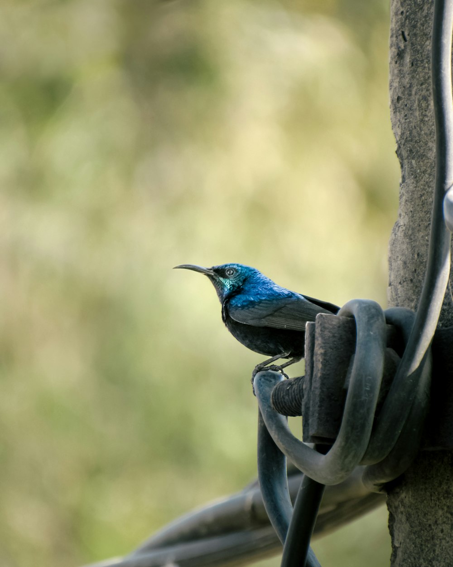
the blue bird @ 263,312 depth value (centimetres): 54
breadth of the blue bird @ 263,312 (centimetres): 3
